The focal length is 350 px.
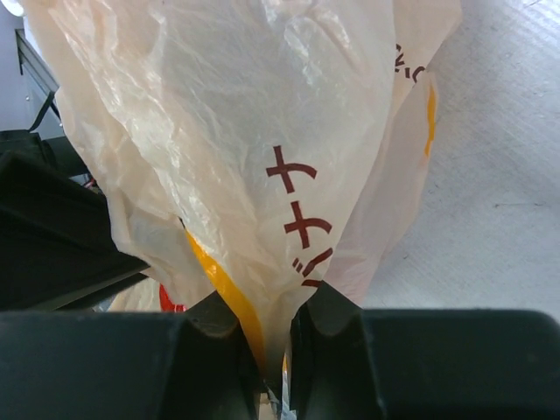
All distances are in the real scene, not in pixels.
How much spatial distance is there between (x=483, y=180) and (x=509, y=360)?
18.7cm

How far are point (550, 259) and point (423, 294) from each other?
0.260 feet

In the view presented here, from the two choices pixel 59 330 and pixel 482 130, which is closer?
pixel 59 330

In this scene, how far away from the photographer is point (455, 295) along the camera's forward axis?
0.729 ft

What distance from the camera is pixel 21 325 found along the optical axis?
33 mm

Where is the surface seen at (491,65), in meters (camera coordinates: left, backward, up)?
(-0.107, -0.171, 0.072)

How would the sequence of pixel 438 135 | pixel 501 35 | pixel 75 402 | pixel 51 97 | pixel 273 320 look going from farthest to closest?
pixel 51 97 → pixel 438 135 → pixel 501 35 → pixel 273 320 → pixel 75 402

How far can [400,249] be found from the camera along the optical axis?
239 millimetres

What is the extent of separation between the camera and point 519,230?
0.609 feet

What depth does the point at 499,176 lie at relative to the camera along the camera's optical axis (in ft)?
0.604

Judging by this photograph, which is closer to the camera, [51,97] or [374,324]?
[374,324]

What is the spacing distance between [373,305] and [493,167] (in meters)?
0.138

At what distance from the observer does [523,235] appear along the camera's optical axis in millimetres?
185

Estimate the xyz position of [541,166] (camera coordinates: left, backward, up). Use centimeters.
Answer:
(-13.2, -17.0, 2.1)

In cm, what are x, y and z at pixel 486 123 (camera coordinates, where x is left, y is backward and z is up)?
(-11.0, -18.0, 4.5)

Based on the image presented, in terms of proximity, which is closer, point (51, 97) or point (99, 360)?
point (99, 360)

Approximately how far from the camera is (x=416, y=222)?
0.225m

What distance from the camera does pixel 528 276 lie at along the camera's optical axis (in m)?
0.190

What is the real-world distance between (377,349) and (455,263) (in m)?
0.212

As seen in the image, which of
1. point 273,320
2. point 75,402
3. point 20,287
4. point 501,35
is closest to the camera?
point 75,402

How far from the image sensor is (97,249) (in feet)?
0.469

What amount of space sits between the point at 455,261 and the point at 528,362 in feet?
0.674

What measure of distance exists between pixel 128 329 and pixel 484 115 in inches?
7.93
